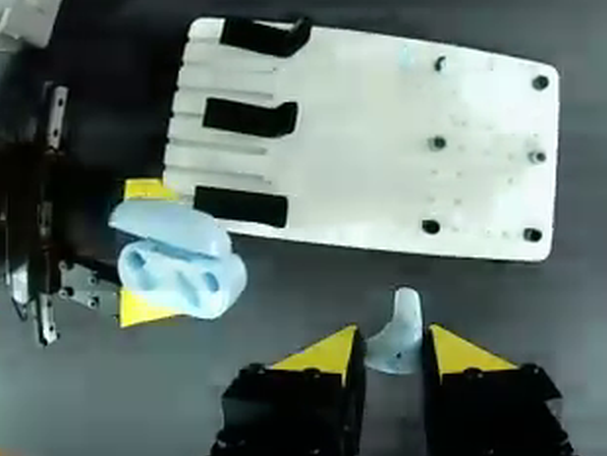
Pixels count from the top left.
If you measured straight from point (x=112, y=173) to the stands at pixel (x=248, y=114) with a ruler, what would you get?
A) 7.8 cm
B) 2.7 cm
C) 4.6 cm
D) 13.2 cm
D)

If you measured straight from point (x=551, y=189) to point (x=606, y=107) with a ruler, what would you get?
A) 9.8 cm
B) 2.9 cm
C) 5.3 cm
A)

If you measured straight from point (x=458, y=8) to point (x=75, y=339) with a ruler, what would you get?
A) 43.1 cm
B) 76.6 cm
A)

